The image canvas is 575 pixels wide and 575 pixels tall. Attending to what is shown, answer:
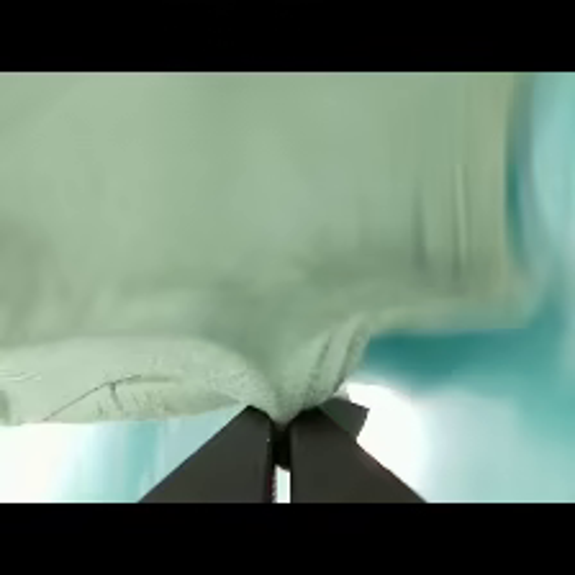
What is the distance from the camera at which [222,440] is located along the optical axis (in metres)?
0.133

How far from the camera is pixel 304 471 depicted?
0.397ft

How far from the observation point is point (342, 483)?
11.2 cm

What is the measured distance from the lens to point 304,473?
4.73 inches

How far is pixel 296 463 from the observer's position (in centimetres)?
12.5

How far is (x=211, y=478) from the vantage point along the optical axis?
11.3 cm

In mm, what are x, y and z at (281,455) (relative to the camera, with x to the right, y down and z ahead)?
(8, 34, 149)

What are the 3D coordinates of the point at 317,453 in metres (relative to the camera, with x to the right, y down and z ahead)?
(0.014, 0.028, 0.125)

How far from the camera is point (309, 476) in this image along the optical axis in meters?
0.118

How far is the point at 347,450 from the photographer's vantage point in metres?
0.127

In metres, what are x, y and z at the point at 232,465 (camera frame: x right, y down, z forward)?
(-0.003, 0.030, 0.119)

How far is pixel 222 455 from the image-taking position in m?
0.123
